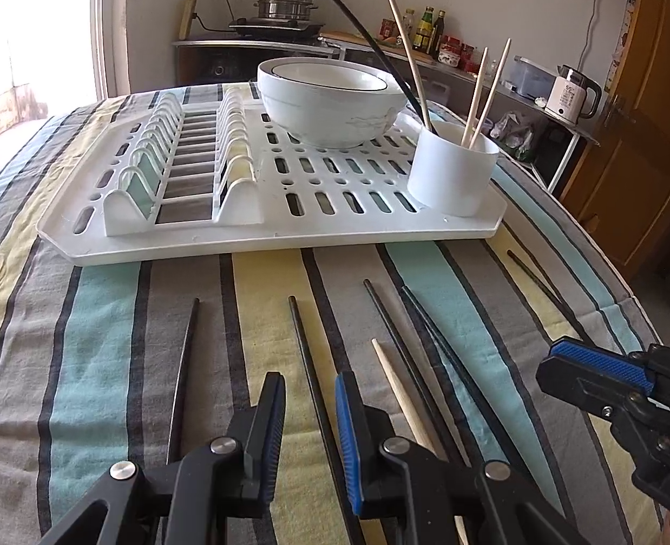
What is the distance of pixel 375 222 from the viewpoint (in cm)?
23.5

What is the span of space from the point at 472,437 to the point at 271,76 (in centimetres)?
30.8

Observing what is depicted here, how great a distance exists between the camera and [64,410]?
11.0cm

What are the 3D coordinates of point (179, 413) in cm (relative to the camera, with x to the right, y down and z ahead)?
(-6.9, 6.2, 12.7)

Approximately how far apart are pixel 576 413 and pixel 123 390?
26.6 centimetres

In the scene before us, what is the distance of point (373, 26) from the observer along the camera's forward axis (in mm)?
1307

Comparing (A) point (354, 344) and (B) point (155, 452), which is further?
(A) point (354, 344)

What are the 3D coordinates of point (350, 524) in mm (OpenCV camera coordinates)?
(8, 102, 107)

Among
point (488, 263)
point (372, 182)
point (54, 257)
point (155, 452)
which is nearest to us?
point (155, 452)

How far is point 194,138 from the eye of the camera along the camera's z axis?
304 mm

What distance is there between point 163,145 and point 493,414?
0.329 meters

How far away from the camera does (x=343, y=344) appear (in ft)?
0.561

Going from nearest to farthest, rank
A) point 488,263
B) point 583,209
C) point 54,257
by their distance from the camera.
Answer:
point 54,257
point 488,263
point 583,209

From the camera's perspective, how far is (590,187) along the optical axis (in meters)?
1.208

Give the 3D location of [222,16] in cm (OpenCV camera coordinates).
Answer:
(-54.5, -133.9, 126.8)

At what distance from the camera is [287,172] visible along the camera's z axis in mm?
279

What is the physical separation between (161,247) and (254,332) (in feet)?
0.248

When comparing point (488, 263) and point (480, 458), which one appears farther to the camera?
point (488, 263)

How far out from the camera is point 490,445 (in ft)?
0.463

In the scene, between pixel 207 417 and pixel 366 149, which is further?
pixel 366 149

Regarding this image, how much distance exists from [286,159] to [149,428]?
249 millimetres

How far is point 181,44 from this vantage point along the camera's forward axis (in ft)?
3.532

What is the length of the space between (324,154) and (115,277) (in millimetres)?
222
